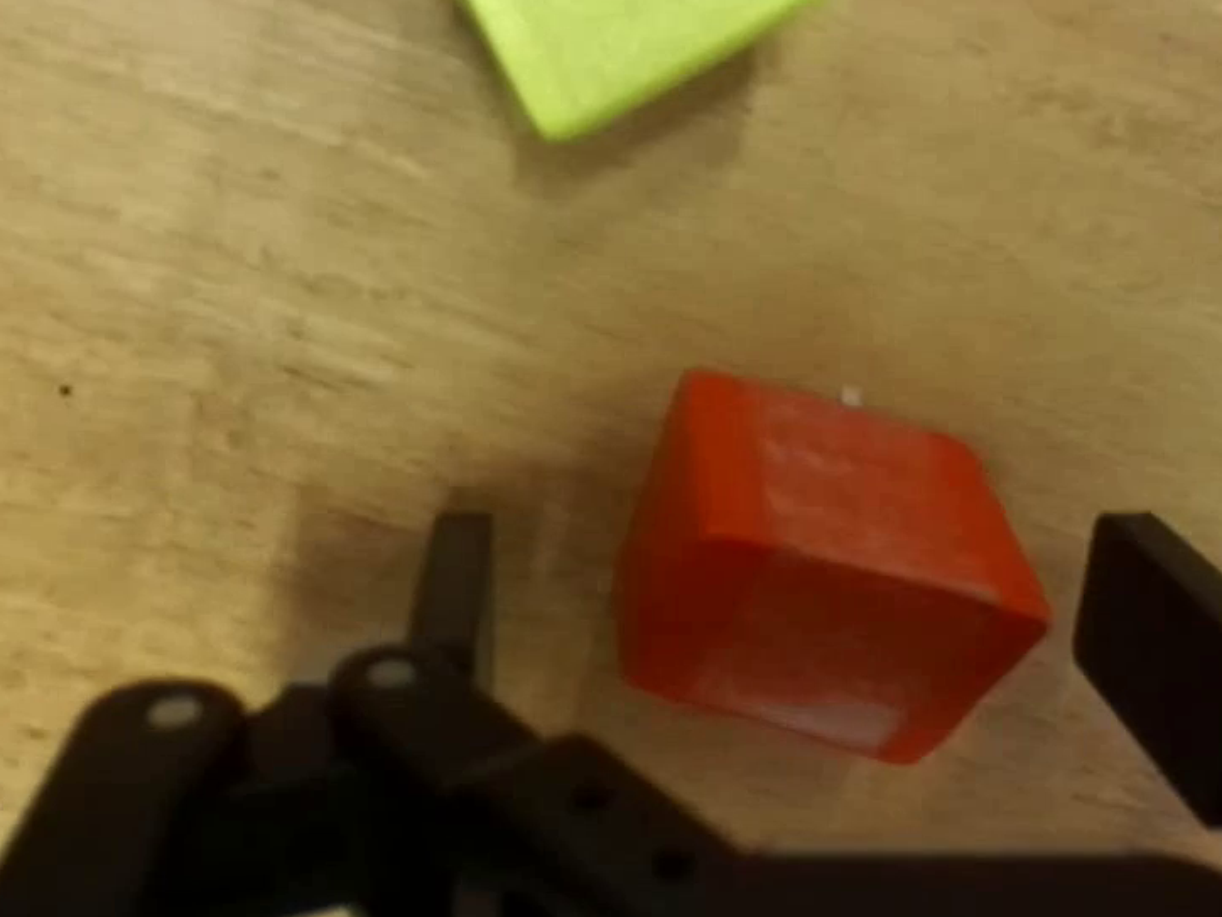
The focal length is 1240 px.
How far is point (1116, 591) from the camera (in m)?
0.16
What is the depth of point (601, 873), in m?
0.08
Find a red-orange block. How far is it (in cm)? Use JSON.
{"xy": [829, 593], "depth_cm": 13.3}
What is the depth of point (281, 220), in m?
0.15
